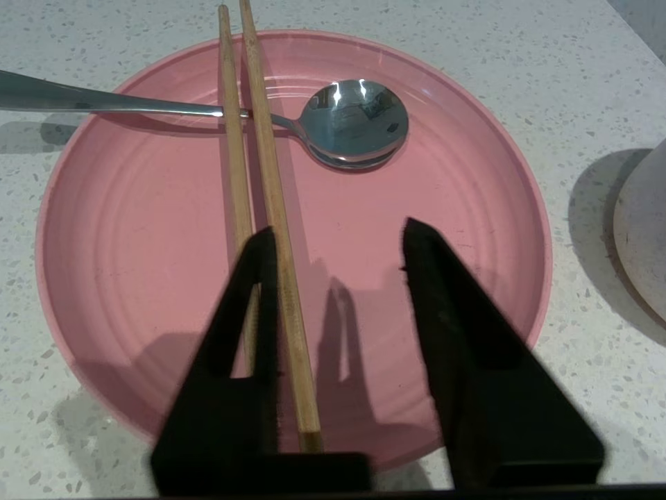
Operator: How far off is pixel (x=64, y=135) from whoever took this picture? Give it in cm.
Robot: 21.7
Operator: Quick one: depth of pixel (x=314, y=329)? Give it in cm.
Robot: 19.1
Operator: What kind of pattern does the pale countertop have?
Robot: Small scattered speckles
Operator: Determine the distance from pixel (x=649, y=337) to the plate at (x=143, y=243). Give it in cm.
Robot: 23.0
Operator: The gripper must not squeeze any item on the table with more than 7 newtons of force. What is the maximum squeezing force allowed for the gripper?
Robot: The gripper may squeeze with at most 7 newtons.
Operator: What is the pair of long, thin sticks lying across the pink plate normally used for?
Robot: Picking up food
Operator: How far does the plate at (x=143, y=243) lie from the point of view of this shot? Give it in cm.
Robot: 19.4
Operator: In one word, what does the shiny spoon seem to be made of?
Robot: Metal
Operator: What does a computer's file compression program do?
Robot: It makes files smaller so they take up less storage space.
